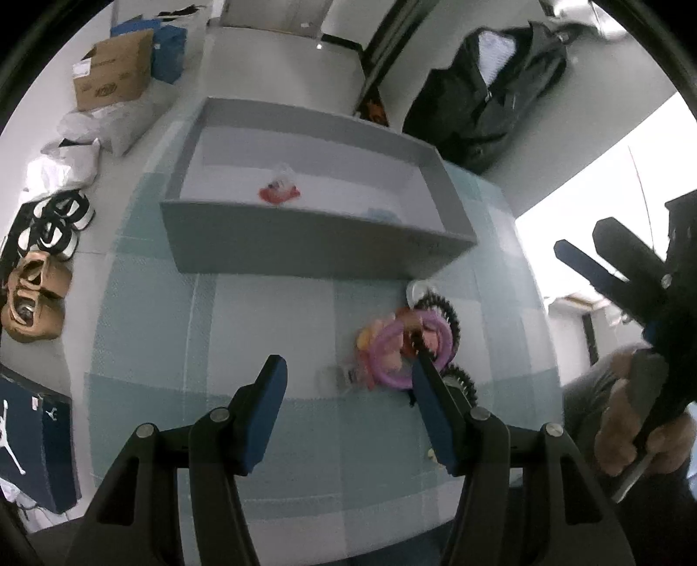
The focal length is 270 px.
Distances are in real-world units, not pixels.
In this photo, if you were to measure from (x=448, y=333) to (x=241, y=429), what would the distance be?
0.13 metres

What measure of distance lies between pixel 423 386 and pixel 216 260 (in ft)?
0.38

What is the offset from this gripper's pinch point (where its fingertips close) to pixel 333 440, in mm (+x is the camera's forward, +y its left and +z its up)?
(3, 8, -45)

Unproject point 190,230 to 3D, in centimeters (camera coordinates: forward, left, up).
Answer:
(10.2, 7.0, 3.0)

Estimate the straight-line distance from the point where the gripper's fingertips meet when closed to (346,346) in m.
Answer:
0.03

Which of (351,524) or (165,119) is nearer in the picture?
(351,524)

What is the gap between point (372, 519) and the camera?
119 millimetres

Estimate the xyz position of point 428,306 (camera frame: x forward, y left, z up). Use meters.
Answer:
(0.178, -0.055, -0.007)

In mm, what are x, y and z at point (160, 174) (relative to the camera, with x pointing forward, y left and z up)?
(146, 138, 90)

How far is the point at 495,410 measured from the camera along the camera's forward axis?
185 millimetres

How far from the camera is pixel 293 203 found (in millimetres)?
181

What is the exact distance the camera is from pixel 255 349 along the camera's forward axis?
0.449ft

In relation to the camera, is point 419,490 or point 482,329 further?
point 482,329

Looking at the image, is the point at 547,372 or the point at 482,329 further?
the point at 547,372

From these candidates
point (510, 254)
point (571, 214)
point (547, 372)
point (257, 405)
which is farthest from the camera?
point (571, 214)

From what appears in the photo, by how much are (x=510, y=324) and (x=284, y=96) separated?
1.18 metres

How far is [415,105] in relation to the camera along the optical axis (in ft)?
1.67

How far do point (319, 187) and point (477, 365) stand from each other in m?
0.19

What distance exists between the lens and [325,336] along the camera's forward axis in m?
0.16

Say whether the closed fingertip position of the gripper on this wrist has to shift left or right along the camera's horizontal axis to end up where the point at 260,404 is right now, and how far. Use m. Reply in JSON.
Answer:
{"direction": "left", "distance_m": 0.029}

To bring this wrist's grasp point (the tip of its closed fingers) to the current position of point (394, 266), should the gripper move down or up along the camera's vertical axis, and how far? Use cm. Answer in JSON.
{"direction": "up", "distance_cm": 5.4}

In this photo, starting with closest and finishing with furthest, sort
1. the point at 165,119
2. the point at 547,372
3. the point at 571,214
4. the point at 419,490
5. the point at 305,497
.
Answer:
the point at 305,497
the point at 419,490
the point at 547,372
the point at 571,214
the point at 165,119

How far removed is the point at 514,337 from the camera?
0.23 m

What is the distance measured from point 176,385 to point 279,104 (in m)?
0.17

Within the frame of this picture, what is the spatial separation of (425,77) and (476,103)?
536 millimetres

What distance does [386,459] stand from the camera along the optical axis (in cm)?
13.9

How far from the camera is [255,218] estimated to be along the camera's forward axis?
0.10 metres
